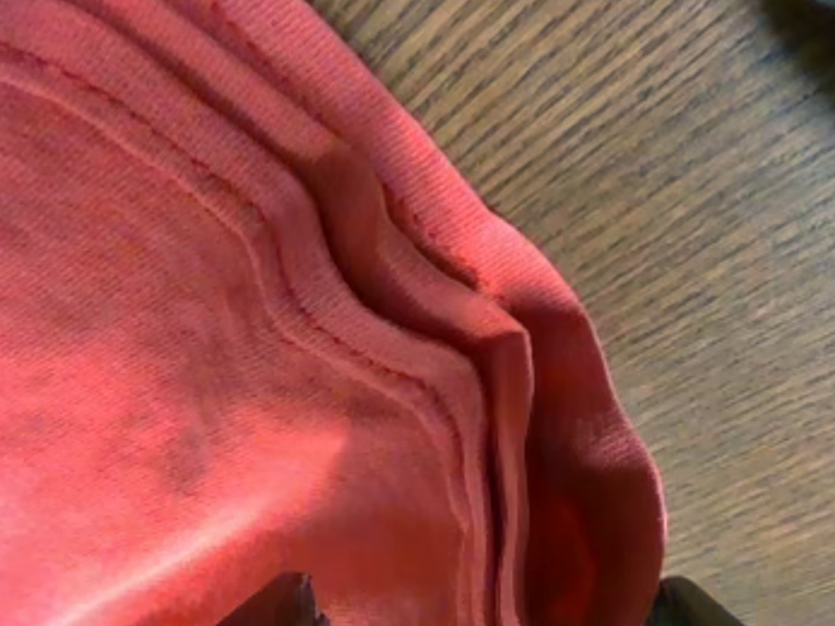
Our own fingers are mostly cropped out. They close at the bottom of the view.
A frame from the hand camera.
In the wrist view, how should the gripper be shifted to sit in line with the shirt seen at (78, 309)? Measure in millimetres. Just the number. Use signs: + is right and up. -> -63, 23
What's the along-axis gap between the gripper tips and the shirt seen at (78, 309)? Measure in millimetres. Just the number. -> 39
